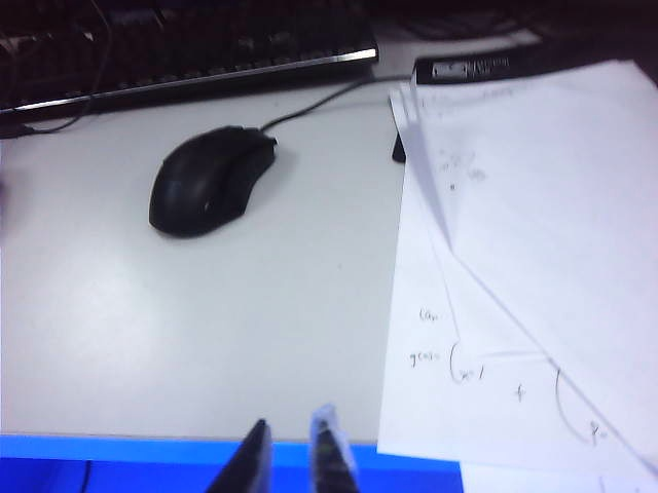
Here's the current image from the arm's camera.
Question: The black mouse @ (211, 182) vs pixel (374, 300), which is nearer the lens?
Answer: pixel (374, 300)

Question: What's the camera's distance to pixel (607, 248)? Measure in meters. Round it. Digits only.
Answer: 0.28

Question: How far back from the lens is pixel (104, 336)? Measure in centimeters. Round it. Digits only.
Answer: 26

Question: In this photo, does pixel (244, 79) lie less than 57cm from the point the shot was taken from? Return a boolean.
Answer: true

